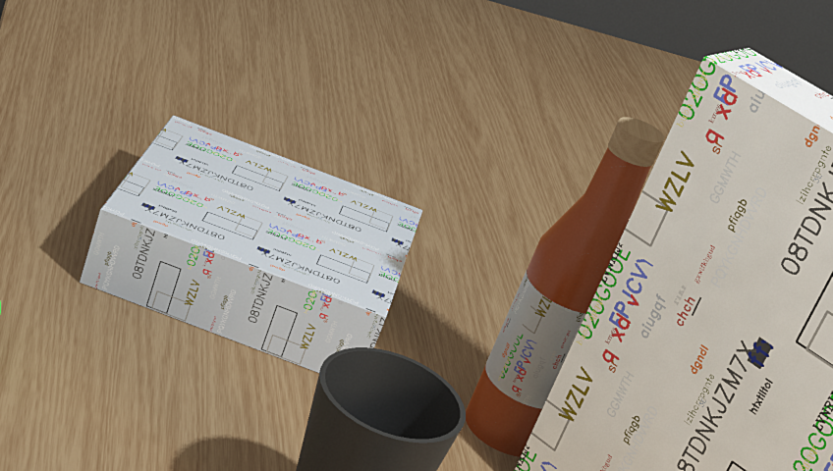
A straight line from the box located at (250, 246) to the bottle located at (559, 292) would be 20 cm long.
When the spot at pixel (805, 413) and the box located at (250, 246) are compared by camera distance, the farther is the box located at (250, 246).
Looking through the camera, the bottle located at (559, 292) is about 102 cm away.
